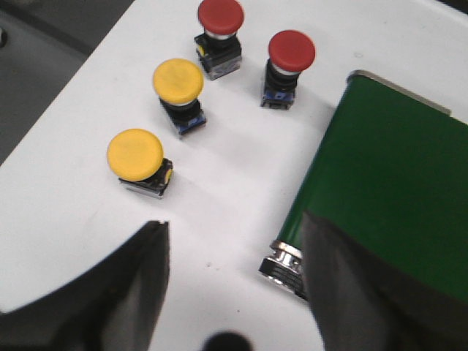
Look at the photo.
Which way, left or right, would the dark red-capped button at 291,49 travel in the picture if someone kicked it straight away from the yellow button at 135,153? right
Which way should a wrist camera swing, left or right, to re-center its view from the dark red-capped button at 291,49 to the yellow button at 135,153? left
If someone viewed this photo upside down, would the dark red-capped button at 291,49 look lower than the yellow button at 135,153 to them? yes
